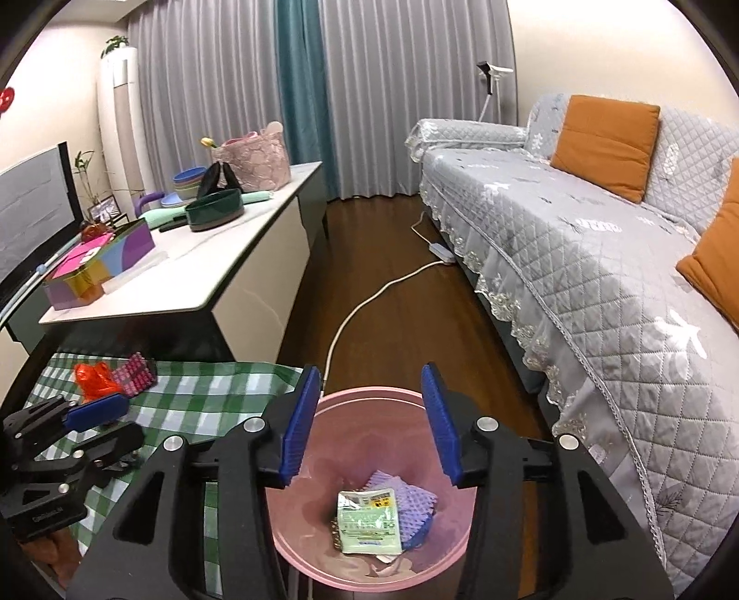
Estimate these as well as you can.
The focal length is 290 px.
What's the range from the camera to the grey quilted sofa near (601,259)? Roughly is fine. Write numbers in words.

three hundred seven millimetres

is the camera less than 200 millimetres away from the green packet near (370,522)
True or false?

false

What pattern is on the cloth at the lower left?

Green and white checks

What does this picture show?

A living room with a long sofa on the right, a cluttered low cabinet and a screen on the left, and black gripper arms in front of a round tub on the floor.

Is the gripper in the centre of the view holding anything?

No, its blue-tipped fingers are open with nothing held between them.

At what distance from the camera does the spot at (296,461) appear? Roughly is fine. Write numbers in words.

seventy-five millimetres

